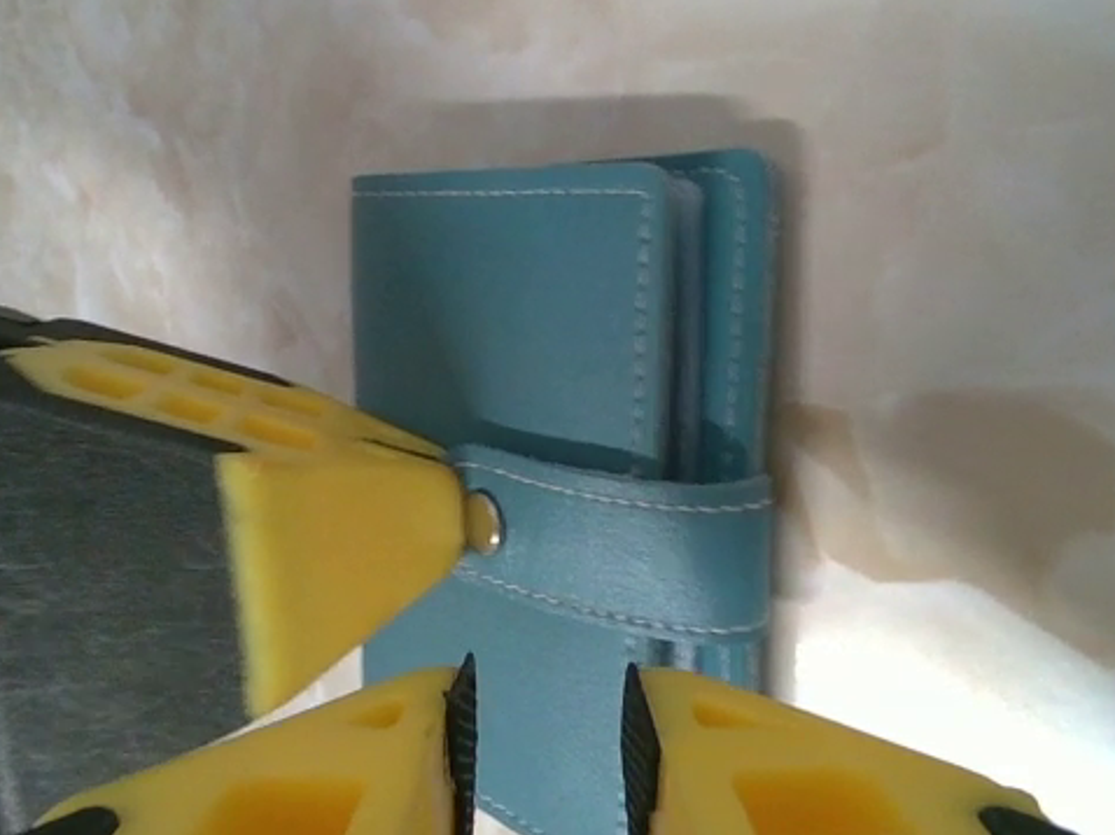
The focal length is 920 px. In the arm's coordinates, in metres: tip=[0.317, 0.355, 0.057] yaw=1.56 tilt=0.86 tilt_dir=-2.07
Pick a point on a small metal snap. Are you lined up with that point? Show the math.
Small metal snap: pixel (486, 523)
Spot straight below the gripper: (737, 623)
Offset right in the picture ~ -0.037 m
Offset up in the picture ~ 0.009 m
Picture right, in the arm's axes = (cos(yaw), sin(yaw)) = (cos(1.56), sin(1.56)) = (0.011, 1.000)
Picture up, in the arm's axes = (-sin(yaw), cos(yaw)) = (-1.000, 0.011)
Move = offset right * picture right + offset up * picture up = -0.037 * (0.011, 1.000) + 0.009 * (-1.000, 0.011) = (-0.009, -0.037) m
Target = tip + move = (0.317, 0.355) + (-0.009, -0.037) = (0.308, 0.318) m
Distance to move = sqrt((-0.009)**2 + (-0.037)**2) = 0.038 m
Lined up (within 0.02 m)? 0.038 >= 0.02, so no
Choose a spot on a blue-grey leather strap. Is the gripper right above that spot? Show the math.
Blue-grey leather strap: pixel (637, 553)
Spot straight below the gripper: (737, 623)
Offset right in the picture ~ -0.011 m
Offset up in the picture ~ 0.008 m
Picture right, in the arm's axes = (cos(yaw), sin(yaw)) = (cos(1.56), sin(1.56)) = (0.011, 1.000)
Picture up, in the arm's axes = (-sin(yaw), cos(yaw)) = (-1.000, 0.011)
Move = offset right * picture right + offset up * picture up = -0.011 * (0.011, 1.000) + 0.008 * (-1.000, 0.011) = (-0.008, -0.011) m
Target = tip + move = (0.317, 0.355) + (-0.008, -0.011) = (0.309, 0.344) m
Distance to move = sqrt((-0.008)**2 + (-0.011)**2) = 0.014 m
Lined up (within 0.02 m)? 0.014 < 0.02, so yes
